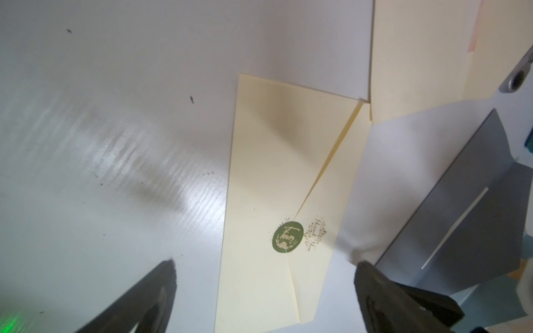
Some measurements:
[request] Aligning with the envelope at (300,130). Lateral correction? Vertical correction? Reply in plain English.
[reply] Relative to where the gripper currently aims, the envelope at (300,130) lies 2.5 cm right and 4.9 cm up.
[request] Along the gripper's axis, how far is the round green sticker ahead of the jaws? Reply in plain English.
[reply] Projected onto the approach axis, the distance from the fingertips to the round green sticker comes to 5.7 cm.
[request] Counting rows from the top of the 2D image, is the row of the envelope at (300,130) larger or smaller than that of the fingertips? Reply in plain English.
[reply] The row number is smaller for the envelope at (300,130).
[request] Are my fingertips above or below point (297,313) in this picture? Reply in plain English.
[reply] The fingertips appear above point (297,313) in the picture.
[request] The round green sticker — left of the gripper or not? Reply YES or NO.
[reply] NO
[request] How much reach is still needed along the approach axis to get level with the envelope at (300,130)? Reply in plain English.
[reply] The envelope at (300,130) lies ahead of the gripper tips, along the gripper axis, by 6.9 cm.
